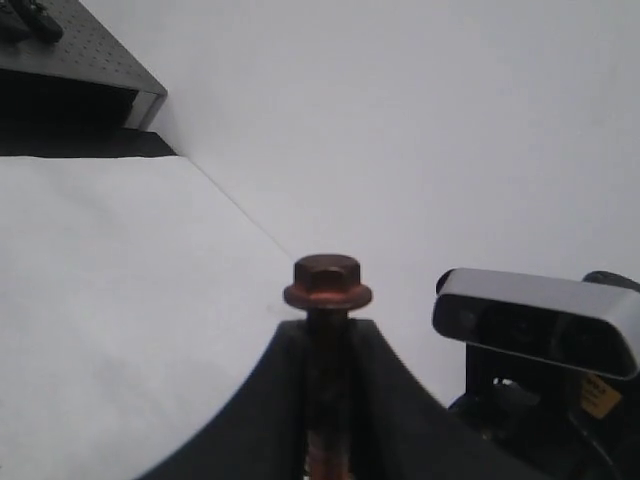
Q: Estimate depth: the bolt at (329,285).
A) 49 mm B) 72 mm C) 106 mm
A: C
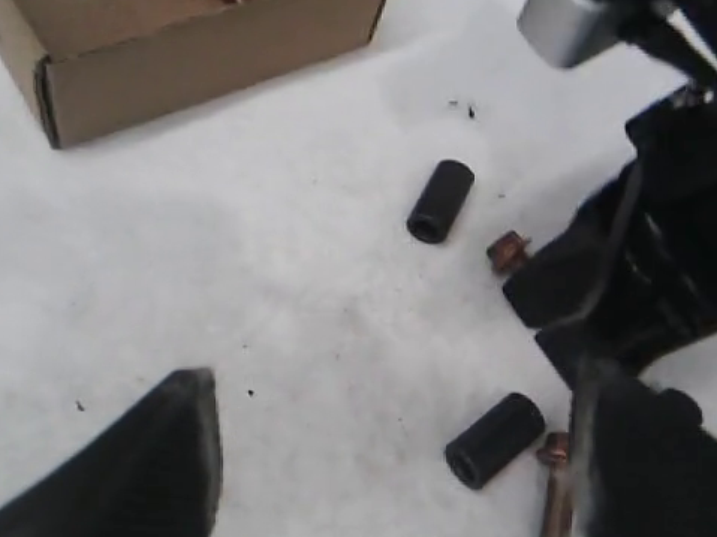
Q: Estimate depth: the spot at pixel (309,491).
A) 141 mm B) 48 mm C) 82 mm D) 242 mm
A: D
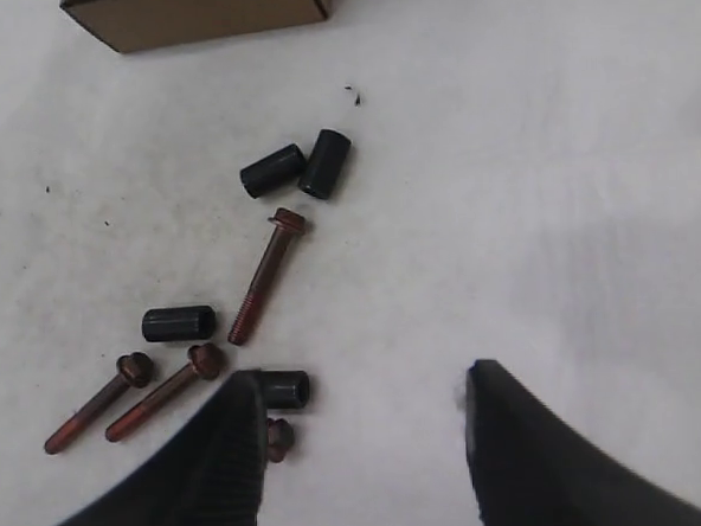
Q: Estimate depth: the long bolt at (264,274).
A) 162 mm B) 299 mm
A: B
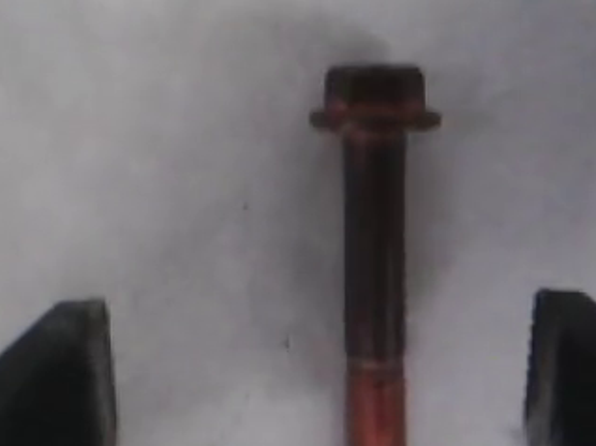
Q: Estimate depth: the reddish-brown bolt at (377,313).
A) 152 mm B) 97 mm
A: A
